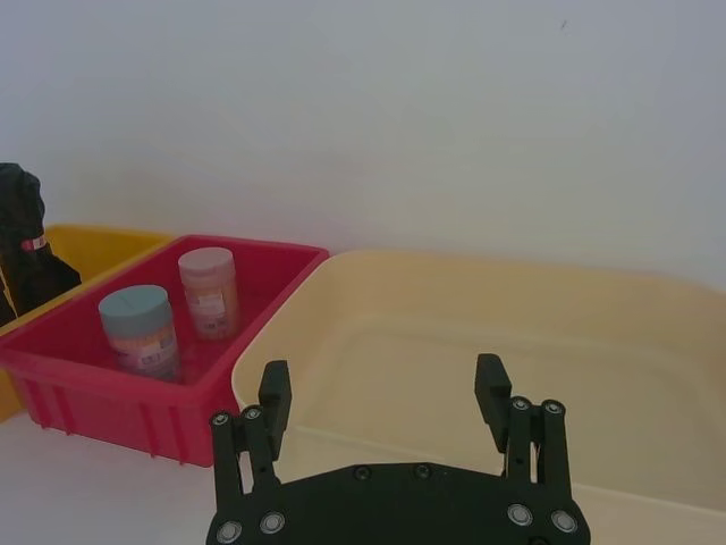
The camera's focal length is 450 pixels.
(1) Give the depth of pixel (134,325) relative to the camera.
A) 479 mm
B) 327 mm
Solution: B) 327 mm
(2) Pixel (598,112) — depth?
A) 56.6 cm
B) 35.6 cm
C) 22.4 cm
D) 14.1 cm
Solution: B) 35.6 cm
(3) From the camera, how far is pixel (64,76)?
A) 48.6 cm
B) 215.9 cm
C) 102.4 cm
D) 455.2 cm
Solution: A) 48.6 cm
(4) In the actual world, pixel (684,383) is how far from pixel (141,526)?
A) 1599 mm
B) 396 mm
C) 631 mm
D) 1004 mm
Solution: B) 396 mm
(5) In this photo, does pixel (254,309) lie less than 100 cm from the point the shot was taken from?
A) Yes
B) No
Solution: A) Yes
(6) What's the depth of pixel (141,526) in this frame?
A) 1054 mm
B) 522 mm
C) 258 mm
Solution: C) 258 mm
